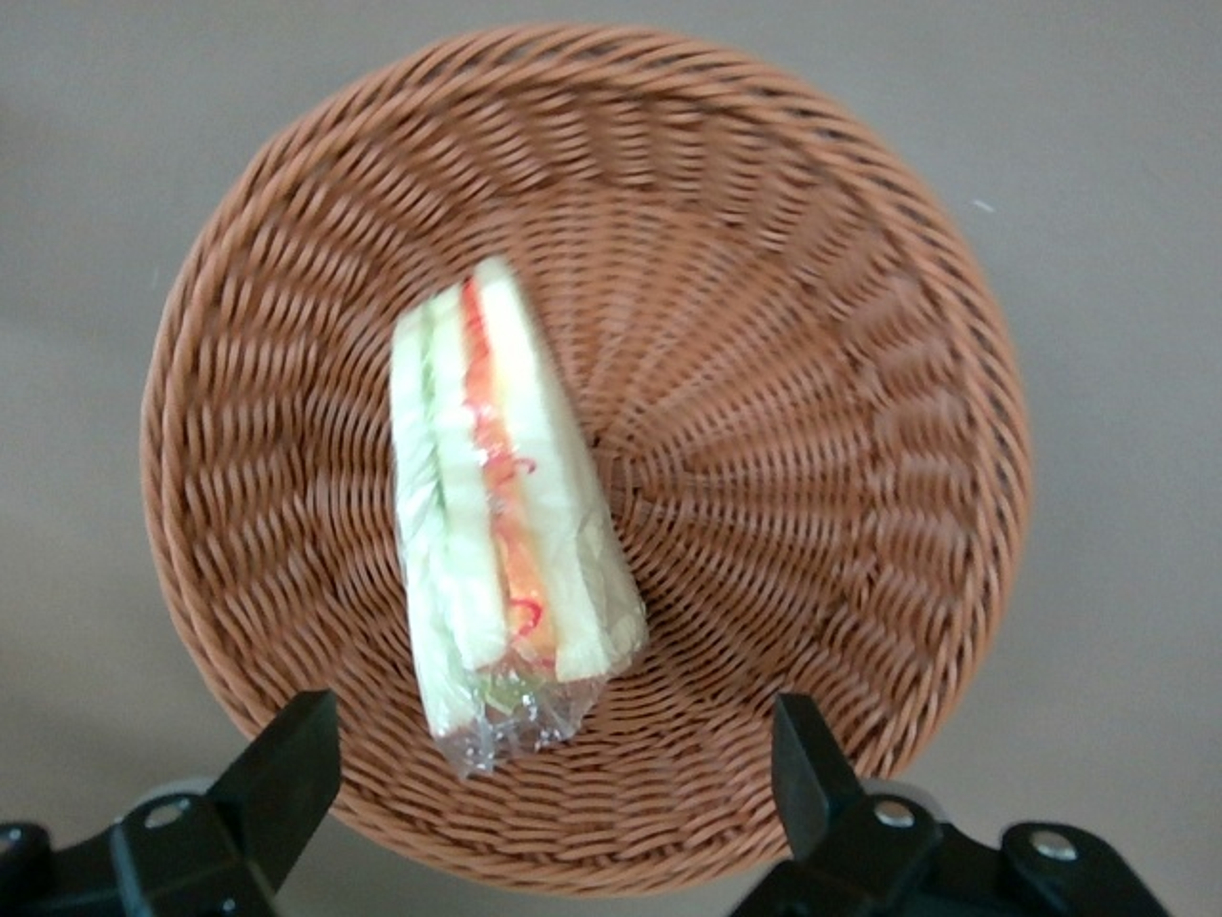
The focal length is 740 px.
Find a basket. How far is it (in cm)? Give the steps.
Location: (802, 383)
Edges: (228, 710), (934, 207)
Size in the image = √((934 - 228)² + (710 - 207)²) = 867 px
Real size ≈ 29.1 cm
Depth = focal length · real size / size in the image = 740 · 29.1 / 867 = 24.8 cm
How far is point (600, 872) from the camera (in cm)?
26.9
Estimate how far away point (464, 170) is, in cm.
25.3
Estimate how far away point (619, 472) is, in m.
0.280
